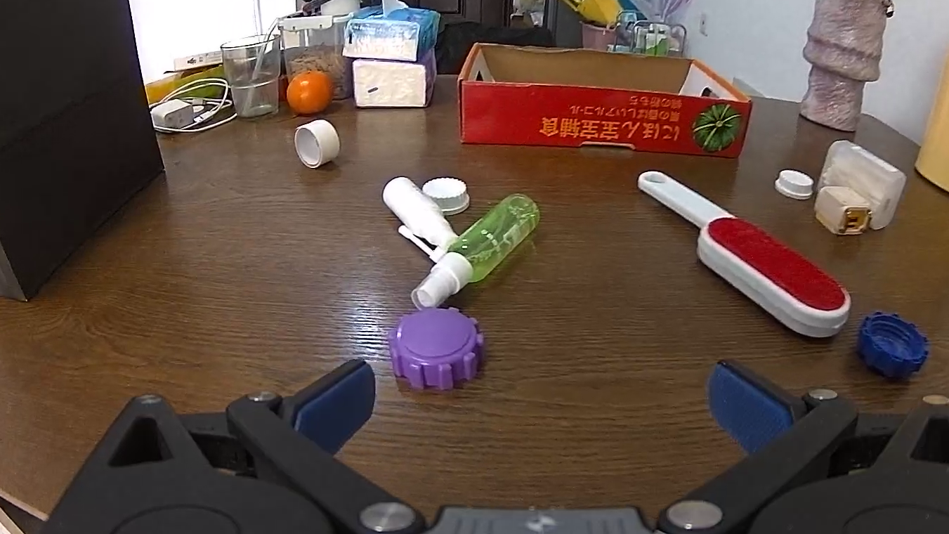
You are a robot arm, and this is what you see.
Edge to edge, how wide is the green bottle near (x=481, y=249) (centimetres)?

approximately 3.1 centimetres

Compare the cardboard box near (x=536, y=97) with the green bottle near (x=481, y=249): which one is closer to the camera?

the green bottle

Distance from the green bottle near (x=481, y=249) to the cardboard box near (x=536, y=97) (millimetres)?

approximately 252 millimetres

